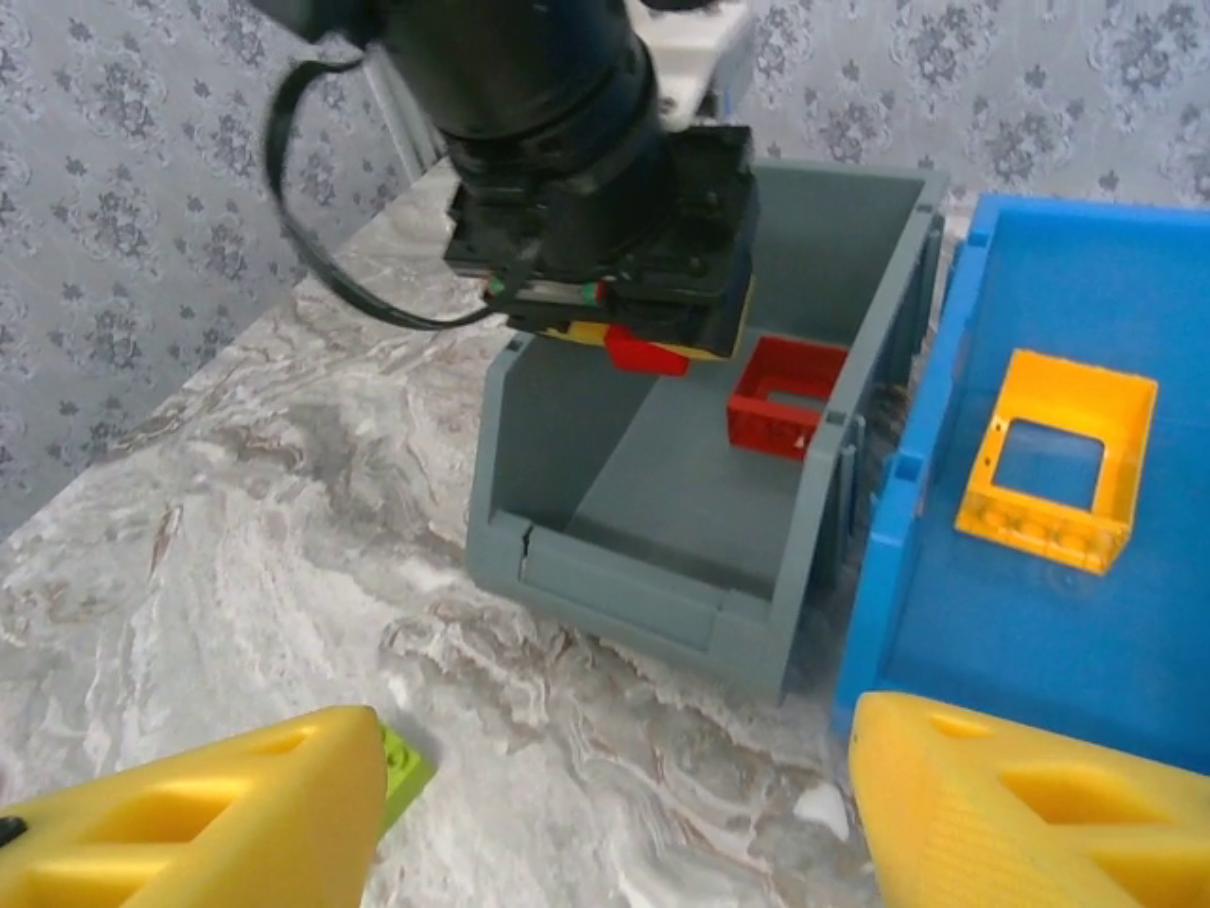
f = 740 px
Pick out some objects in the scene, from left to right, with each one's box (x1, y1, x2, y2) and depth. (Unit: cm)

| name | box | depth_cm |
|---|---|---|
| green toy brick | [380, 725, 435, 834] | 31.1 |
| gray plastic bin | [467, 163, 945, 698] | 40.3 |
| blue plastic bin | [834, 197, 1210, 774] | 30.0 |
| yellow toy window frame | [955, 350, 1159, 575] | 35.7 |

